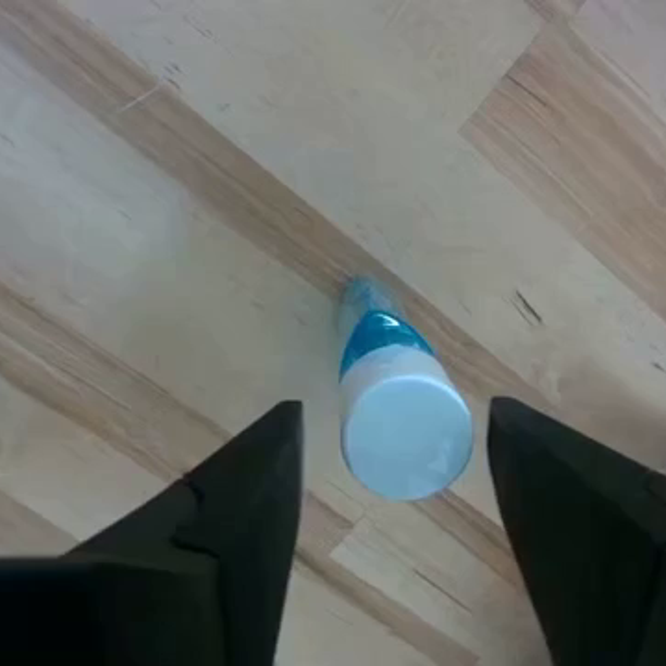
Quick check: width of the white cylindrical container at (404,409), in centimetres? I'd say 1.9 cm.
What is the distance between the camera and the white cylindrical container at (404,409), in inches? 3.8 in from the camera.
